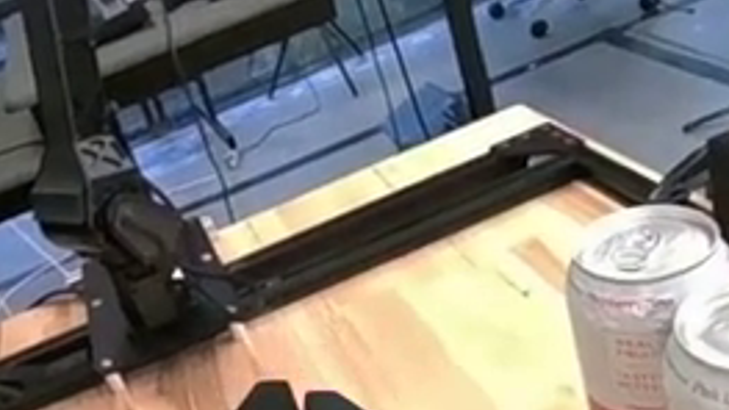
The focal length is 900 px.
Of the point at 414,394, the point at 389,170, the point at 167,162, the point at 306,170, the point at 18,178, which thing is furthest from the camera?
the point at 167,162

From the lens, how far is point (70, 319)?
80.6cm

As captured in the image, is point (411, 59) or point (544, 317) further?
point (411, 59)

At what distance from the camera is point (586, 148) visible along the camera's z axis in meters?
0.801

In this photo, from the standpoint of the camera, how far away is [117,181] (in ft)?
2.151

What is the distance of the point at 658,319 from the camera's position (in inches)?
13.90

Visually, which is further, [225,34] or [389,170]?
[225,34]

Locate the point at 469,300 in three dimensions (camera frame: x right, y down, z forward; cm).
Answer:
(7.4, 7.1, 67.3)

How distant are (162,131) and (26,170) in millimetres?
2619

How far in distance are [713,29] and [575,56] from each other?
1.516ft

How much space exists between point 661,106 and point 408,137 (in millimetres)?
788

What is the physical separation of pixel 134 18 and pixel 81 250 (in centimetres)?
52.9

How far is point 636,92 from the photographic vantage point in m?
3.106

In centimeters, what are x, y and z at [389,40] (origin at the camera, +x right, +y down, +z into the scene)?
(8.3, -65.6, 371.2)

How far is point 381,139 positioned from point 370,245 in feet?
7.998

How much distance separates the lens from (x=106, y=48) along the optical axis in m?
1.091

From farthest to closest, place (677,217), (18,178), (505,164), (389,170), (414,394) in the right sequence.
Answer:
1. (18,178)
2. (389,170)
3. (505,164)
4. (414,394)
5. (677,217)

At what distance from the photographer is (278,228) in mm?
858

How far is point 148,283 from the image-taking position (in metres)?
0.694

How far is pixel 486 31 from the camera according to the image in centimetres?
388.0

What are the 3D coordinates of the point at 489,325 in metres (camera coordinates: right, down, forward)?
(0.084, 0.085, 0.640)

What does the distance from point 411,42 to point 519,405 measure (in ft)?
10.744

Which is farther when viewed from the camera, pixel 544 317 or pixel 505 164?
pixel 505 164
